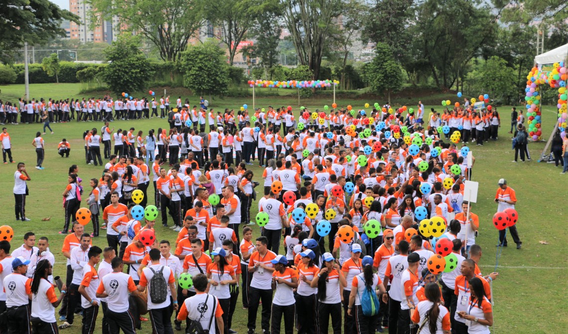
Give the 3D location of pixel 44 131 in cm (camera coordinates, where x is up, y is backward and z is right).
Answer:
(190, -3042, -1281)

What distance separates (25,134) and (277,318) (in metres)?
26.3

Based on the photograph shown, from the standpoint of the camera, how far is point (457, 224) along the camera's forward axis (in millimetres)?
8883

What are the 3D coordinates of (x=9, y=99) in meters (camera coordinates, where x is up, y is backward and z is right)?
(4.91, -41.47, -19.96)

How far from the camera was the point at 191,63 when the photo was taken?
4372cm

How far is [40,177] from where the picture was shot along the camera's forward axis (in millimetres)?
19938

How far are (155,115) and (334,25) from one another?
21.1 meters

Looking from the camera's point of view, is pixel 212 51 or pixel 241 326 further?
pixel 212 51

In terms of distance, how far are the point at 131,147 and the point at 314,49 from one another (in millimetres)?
29638

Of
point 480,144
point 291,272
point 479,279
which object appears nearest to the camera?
point 479,279

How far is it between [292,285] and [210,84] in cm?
3712

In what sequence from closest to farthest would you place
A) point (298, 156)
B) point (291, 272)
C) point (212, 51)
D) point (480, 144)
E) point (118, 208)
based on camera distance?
1. point (291, 272)
2. point (118, 208)
3. point (298, 156)
4. point (480, 144)
5. point (212, 51)

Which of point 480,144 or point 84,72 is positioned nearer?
point 480,144

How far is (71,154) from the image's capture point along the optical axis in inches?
957

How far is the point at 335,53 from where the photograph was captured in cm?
5575

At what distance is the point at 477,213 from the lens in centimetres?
1561

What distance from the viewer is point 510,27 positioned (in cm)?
4422

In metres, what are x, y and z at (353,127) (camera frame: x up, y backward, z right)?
(1.40, -20.19, 2.44)

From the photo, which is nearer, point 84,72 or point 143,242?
point 143,242

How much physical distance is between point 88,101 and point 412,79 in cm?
2651

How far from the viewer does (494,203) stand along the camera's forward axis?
16.7m

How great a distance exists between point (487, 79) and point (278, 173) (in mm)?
33400

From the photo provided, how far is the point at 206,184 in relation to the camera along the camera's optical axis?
44.0 ft
